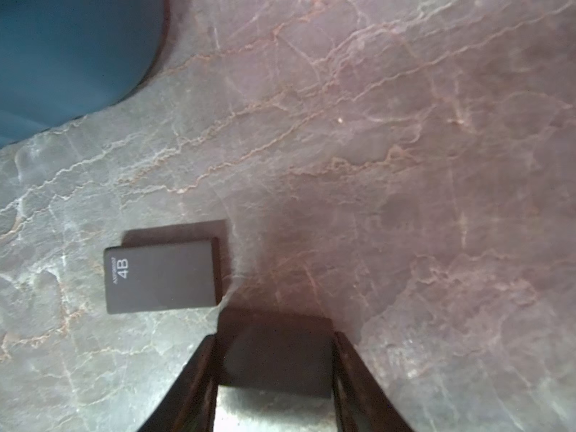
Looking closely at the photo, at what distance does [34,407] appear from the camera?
101 mm

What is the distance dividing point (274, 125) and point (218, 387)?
4.13 inches

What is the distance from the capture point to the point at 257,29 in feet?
0.339

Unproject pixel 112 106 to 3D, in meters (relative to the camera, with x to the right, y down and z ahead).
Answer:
(-0.079, -0.046, 0.104)

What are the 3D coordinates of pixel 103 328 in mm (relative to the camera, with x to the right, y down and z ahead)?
(-81, 46, 102)

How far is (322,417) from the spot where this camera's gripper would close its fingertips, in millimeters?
32

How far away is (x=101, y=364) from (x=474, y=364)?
0.503ft

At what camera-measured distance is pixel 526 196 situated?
10.0 centimetres

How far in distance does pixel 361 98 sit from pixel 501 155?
59mm

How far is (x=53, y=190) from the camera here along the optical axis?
0.339ft

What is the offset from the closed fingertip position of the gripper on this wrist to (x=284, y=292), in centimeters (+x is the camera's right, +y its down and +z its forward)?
(0.3, -2.0, 0.5)

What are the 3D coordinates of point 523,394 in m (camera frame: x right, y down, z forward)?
(0.089, 0.063, 0.098)

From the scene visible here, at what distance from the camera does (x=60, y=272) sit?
0.336 ft

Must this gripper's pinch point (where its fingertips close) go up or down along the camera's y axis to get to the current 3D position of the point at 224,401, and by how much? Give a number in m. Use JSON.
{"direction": "down", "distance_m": 0.023}

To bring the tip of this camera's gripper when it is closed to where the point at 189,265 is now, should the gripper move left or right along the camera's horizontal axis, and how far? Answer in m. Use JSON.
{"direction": "left", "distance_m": 0.034}

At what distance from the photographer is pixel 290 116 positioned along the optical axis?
0.335ft

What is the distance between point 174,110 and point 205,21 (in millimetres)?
39

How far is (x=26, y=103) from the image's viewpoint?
0.076m

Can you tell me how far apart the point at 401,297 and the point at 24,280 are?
0.164 meters

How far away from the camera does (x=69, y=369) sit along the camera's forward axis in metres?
0.101

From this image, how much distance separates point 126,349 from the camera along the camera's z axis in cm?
10.1

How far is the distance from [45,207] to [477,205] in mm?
185
